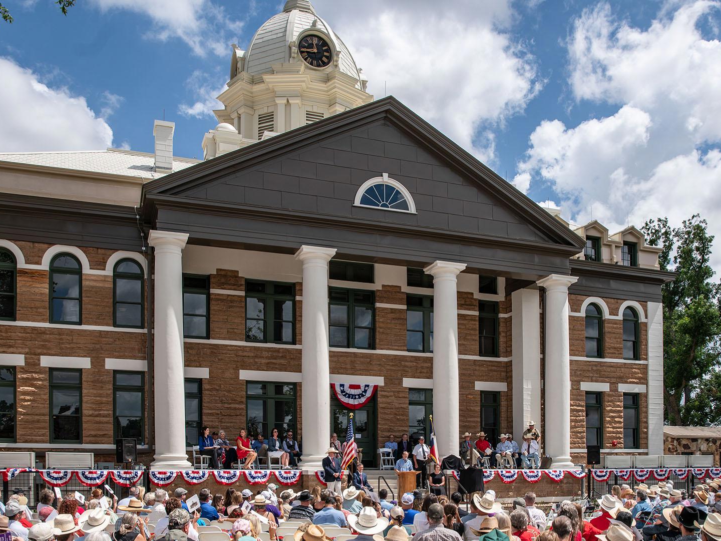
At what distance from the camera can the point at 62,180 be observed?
24.7 meters

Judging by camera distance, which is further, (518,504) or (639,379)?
(639,379)

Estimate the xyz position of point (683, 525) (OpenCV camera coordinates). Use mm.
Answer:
(3319, 2623, 8999)

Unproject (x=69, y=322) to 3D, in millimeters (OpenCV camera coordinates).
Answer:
(-7998, 1440, 24167)

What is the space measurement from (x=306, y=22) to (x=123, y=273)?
21826 mm

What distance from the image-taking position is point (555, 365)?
27.9 m

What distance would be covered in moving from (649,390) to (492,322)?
22.3 feet

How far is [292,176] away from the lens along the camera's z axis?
25.2 meters

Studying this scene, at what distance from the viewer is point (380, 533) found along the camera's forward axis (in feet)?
34.6

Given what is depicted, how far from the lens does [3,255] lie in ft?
78.3

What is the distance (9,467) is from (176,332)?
5.13m

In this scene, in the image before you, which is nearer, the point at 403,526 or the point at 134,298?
the point at 403,526

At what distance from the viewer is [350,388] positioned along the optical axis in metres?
27.6

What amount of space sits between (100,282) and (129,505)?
12.0 meters

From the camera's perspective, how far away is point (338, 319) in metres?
27.9

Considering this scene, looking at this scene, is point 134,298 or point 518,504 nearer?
point 518,504

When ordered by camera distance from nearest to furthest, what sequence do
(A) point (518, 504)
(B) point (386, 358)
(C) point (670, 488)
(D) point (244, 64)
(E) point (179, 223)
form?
(A) point (518, 504)
(C) point (670, 488)
(E) point (179, 223)
(B) point (386, 358)
(D) point (244, 64)

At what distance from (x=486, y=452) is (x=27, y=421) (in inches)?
520

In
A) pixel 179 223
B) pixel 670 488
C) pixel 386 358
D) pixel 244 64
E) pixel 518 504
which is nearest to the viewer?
pixel 518 504

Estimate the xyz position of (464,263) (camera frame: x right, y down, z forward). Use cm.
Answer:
(316, -21, 2667)

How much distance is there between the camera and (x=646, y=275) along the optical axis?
32477mm

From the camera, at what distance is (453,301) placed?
86.2ft

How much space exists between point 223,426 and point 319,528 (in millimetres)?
16377
